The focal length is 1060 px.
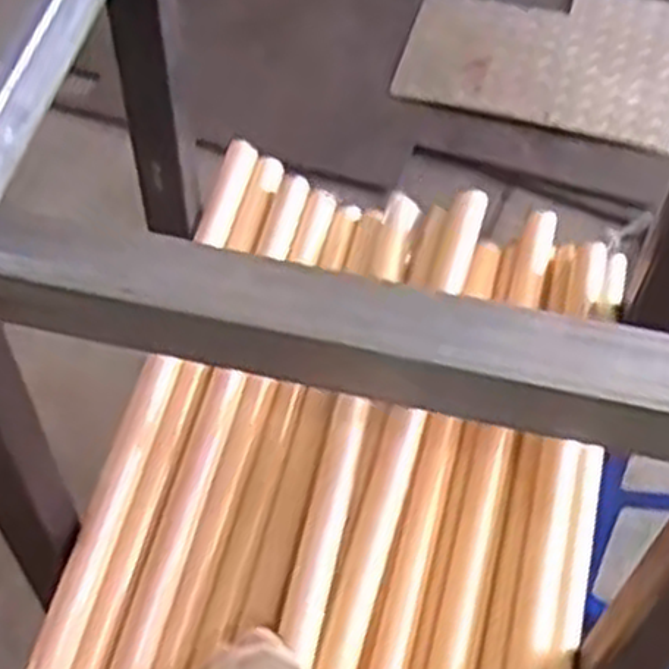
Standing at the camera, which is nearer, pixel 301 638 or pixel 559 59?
pixel 301 638

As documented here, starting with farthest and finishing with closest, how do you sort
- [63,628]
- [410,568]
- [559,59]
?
[559,59]
[410,568]
[63,628]

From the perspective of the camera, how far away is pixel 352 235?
37.07 inches

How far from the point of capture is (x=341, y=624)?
0.710 meters

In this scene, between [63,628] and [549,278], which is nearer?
[63,628]

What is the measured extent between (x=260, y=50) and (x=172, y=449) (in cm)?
132.6

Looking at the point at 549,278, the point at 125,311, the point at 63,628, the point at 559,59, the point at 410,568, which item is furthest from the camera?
the point at 559,59

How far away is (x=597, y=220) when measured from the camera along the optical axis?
1873 mm

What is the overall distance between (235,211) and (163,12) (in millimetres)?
230

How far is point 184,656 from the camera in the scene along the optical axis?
0.718m

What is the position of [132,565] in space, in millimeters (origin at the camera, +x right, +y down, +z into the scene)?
(-144, 165, 738)

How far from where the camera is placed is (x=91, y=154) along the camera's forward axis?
6.063ft

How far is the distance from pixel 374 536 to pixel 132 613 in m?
0.179

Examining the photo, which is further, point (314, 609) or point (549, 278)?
point (549, 278)

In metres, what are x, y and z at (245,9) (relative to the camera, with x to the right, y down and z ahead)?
(-0.169, -0.608, 2.054)

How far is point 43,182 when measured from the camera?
183.8cm

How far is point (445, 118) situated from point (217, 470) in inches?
51.05

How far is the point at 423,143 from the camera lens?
1.942 meters

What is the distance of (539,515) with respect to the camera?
0.780m

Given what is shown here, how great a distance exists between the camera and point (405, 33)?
2080 millimetres

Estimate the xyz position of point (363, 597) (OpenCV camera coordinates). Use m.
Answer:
(0.020, 0.185, 0.727)

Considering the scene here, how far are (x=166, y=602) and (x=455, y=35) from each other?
1567mm

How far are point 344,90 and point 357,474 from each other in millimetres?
1277
